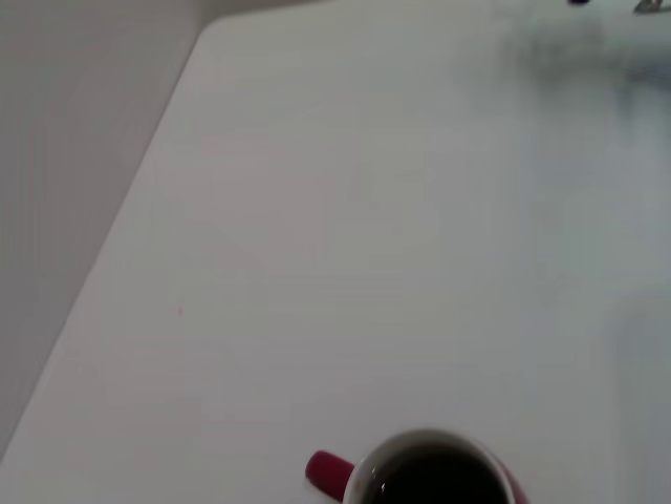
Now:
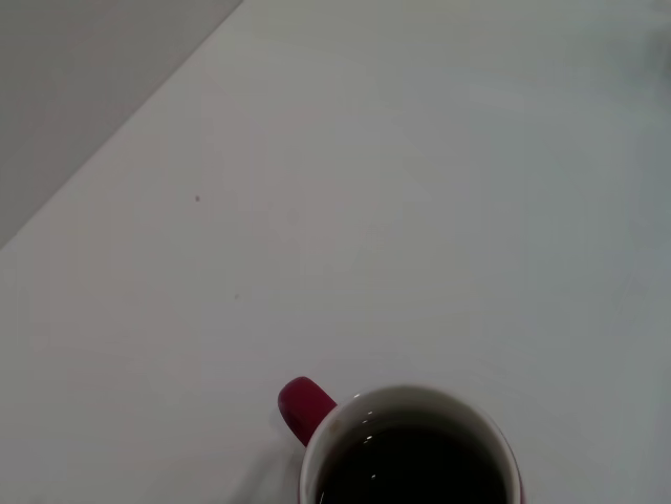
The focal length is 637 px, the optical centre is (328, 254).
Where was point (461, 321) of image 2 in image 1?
[434, 351]
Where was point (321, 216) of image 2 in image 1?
[291, 295]
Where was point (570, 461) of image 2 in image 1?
[554, 442]
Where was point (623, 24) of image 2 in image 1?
[491, 45]
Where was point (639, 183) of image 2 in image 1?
[541, 185]
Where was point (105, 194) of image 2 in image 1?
[99, 333]
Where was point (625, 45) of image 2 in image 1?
[497, 64]
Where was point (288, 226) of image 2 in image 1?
[267, 312]
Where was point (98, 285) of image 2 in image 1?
[120, 417]
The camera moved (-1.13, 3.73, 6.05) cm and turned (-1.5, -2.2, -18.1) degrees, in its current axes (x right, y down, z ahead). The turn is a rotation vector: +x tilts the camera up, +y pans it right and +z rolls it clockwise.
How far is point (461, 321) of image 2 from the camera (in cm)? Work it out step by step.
Same point in image 1: (434, 351)
Lens distortion: small
With the camera's turn undone = (434, 351) rotated by (1.5, 2.2, 18.1) degrees = (425, 367)
Parallax in y = 367 - 321 = 46 px
Pixels from centre = 367 - 254 = 113 px
Depth = (focal length * move down - pixels from centre * move ahead) / parallax = (637 * 3.73 - 113 * 6.05) / 46 = (2376.01 - 683.65) / 46 = 1692.36 / 46 = 36.8 cm
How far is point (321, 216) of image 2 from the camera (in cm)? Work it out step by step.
Same point in image 1: (291, 295)
Lens distortion: small
With the camera's turn undone = (291, 295) rotated by (1.5, 2.2, 18.1) degrees = (307, 269)
Parallax in y = 269 - 216 = 53 px
Pixels from centre = 269 - 254 = 15 px
Depth = (focal length * move down - pixels from centre * move ahead) / parallax = (637 * 3.73 - 15 * 6.05) / 53 = (2376.01 - 90.75) / 53 = 2285.26 / 53 = 43.1 cm
